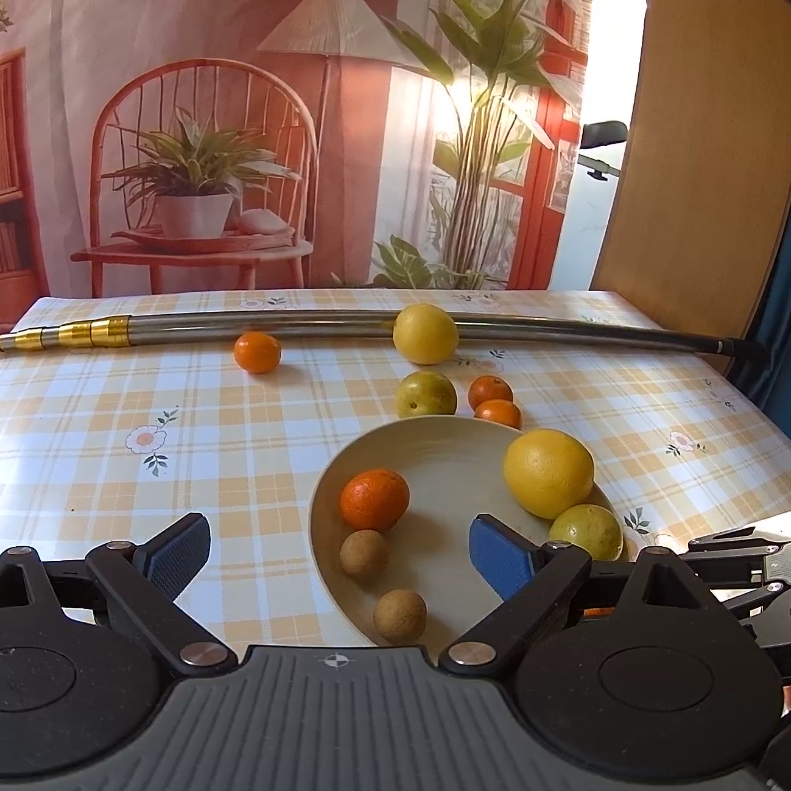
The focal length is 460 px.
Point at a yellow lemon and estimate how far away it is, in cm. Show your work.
Pixel: (424, 333)
Edges: (392, 334), (458, 334)
Size in the image = 458 - 392 = 66 px
True size ≈ 6.0 cm
Distance = focal length * true size / size in the image = 460 * 6.0 / 66 = 41.8 cm
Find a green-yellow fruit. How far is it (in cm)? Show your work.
Pixel: (426, 394)
Edges: (395, 395), (456, 391)
Size in the image = sqrt((456 - 395)^2 + (395 - 391)^2) = 61 px
True size ≈ 4.5 cm
Distance = focal length * true size / size in the image = 460 * 4.5 / 61 = 33.9 cm
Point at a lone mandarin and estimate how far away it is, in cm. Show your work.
Pixel: (256, 352)
Edges: (232, 353), (281, 353)
Size in the image = 281 - 232 = 49 px
True size ≈ 4.1 cm
Distance = focal length * true size / size in the image = 460 * 4.1 / 49 = 38.5 cm
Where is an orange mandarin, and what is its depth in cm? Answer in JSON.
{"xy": [375, 499], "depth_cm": 24.1}
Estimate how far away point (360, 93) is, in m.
0.624
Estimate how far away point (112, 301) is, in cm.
50.0
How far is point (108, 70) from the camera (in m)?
0.530
